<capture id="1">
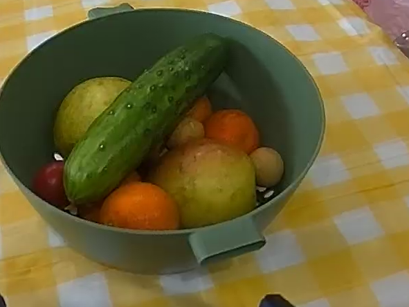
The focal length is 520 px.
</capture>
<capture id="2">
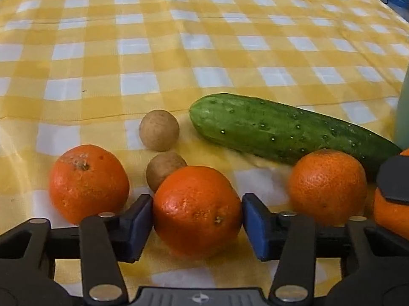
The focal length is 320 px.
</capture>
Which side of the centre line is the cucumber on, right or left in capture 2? right
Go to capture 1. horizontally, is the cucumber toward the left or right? left
